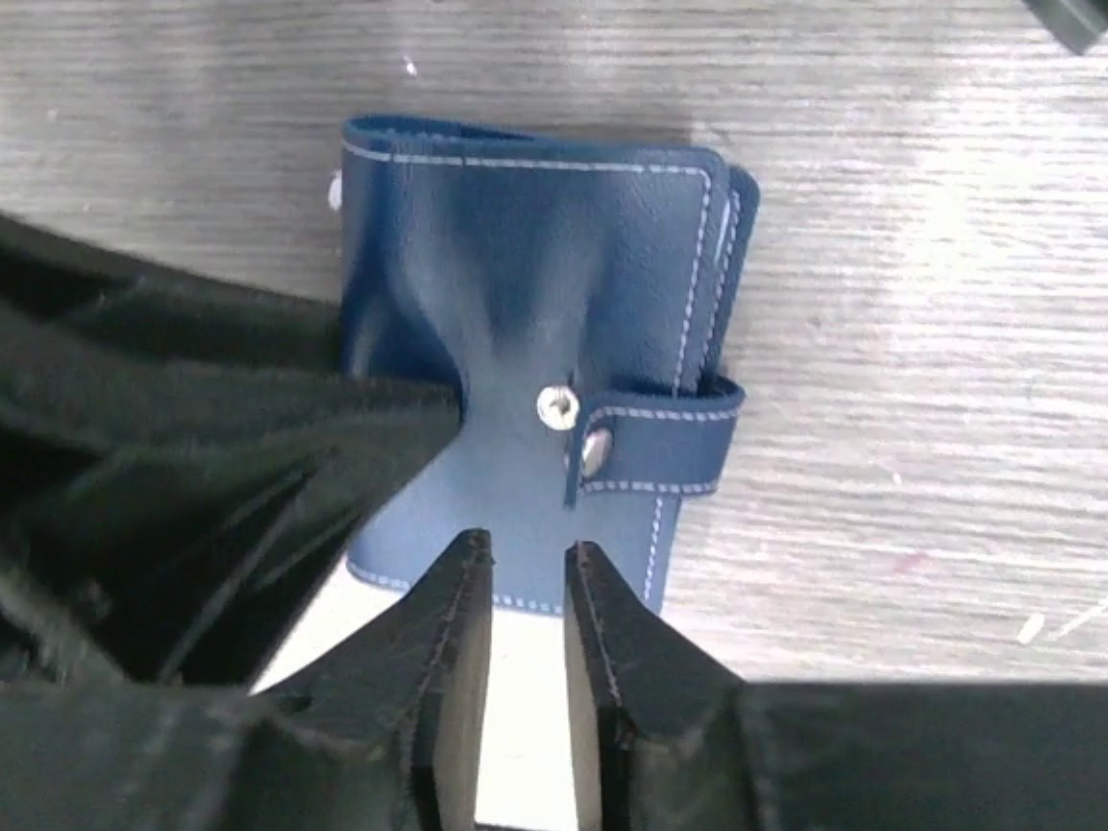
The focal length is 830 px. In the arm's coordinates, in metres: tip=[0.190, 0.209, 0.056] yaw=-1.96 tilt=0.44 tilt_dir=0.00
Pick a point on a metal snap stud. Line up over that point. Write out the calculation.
Metal snap stud: at (557, 402)
Spot straight below the gripper: (552, 480)
Offset right in the picture ≈ 0.001 m
Offset up in the picture ≈ 0.019 m
Picture right, in the arm's axes = (cos(yaw), sin(yaw)) = (cos(-1.96), sin(-1.96)) = (-0.379, -0.925)
Picture up, in the arm's axes = (-sin(yaw), cos(yaw)) = (0.925, -0.379)
Move = offset right × picture right + offset up × picture up = 0.001 × (-0.379, -0.925) + 0.019 × (0.925, -0.379) = (0.017, -0.008) m
Target = tip + move = (0.190, 0.209) + (0.017, -0.008) = (0.207, 0.201) m
Distance to move = √(0.017² + (-0.008)²) = 0.019 m
Lined up before moving (within 0.02 m)? 0.019 < 0.02, so yes
